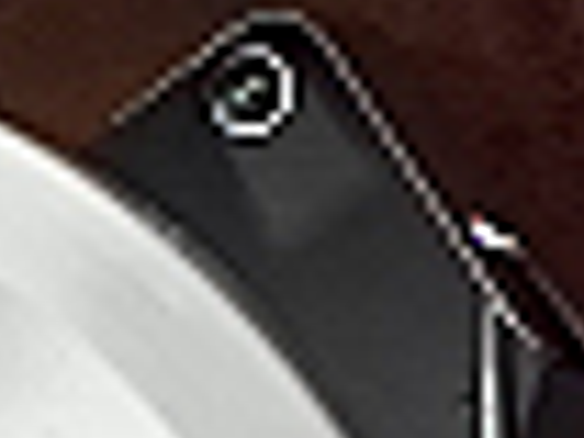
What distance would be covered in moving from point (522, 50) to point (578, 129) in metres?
0.079

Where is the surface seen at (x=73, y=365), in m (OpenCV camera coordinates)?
(-0.039, 0.026, 0.177)

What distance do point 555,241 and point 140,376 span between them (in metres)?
0.709

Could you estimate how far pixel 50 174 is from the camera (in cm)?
15.8

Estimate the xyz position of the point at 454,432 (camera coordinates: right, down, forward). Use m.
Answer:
(0.085, 0.114, 0.545)

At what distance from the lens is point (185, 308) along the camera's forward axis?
0.158m

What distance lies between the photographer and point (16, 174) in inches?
6.27

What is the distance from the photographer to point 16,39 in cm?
104.7

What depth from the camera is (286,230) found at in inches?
23.91

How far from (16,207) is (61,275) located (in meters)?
0.013

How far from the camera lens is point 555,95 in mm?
842

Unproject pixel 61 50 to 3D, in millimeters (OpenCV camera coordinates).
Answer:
(-235, -171, 1025)

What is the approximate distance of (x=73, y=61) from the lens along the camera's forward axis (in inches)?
40.04

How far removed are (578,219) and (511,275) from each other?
0.861 ft

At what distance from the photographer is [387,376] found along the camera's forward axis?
1.855 feet

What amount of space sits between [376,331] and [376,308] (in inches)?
0.50

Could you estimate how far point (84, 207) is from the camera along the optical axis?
0.521 feet

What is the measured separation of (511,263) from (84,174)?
46.9cm
